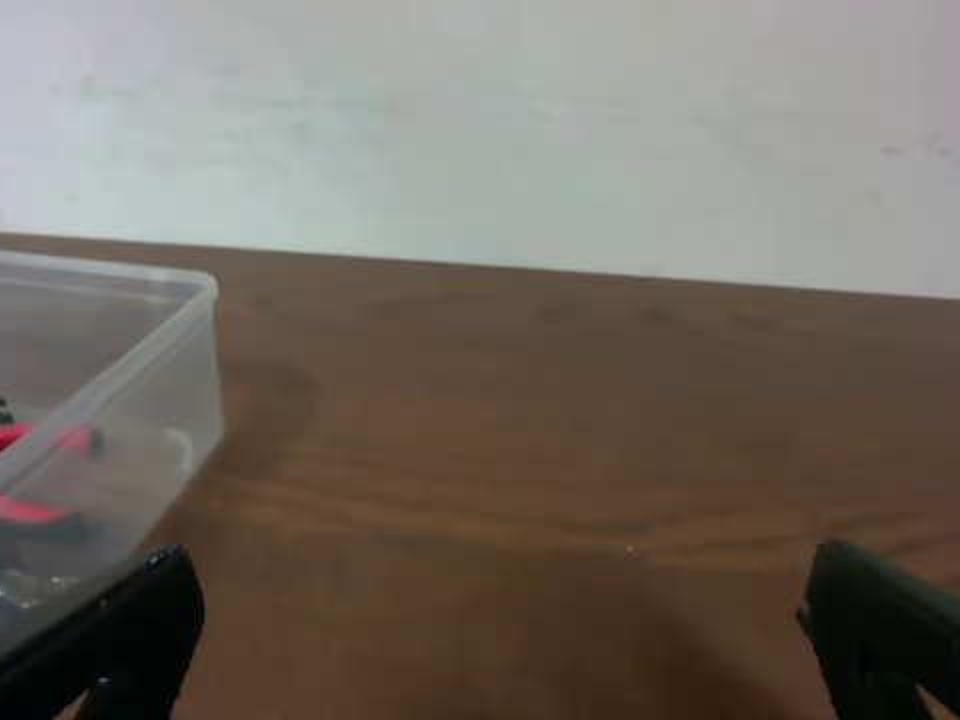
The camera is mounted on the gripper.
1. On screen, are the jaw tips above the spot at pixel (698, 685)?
Yes.
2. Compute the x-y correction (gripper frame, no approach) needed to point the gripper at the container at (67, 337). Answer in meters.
Left 0.245m, down 0.072m.
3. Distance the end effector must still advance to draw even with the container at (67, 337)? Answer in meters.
0.268m.
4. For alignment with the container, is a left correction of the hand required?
Yes.
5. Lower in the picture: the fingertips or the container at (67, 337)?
The fingertips.
